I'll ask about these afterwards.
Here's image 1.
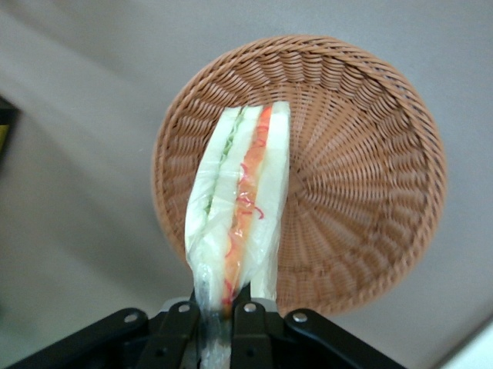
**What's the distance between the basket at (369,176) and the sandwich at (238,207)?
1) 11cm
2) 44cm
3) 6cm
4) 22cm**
4

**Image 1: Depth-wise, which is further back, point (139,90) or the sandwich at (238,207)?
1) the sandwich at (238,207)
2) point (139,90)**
2

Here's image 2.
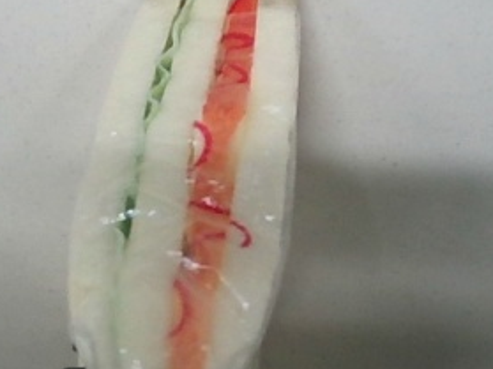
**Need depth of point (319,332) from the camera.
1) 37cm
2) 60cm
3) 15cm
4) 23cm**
4

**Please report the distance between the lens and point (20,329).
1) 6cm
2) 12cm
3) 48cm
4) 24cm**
4

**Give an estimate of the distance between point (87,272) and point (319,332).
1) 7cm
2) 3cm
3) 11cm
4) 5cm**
3

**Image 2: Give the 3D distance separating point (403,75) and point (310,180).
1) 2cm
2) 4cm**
2

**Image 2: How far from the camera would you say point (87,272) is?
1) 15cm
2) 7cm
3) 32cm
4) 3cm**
1

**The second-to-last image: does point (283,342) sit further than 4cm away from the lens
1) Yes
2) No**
1

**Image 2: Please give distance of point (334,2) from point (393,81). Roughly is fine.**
3cm.

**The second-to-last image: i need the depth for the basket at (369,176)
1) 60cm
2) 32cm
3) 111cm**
2

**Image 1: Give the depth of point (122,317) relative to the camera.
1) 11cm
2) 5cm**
1

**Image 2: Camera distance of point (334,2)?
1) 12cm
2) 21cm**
2

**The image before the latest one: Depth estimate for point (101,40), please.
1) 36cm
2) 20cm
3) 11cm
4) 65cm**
1

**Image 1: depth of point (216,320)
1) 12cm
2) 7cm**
1

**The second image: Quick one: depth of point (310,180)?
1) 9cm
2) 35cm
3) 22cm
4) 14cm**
3

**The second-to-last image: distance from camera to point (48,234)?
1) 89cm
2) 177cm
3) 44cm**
3

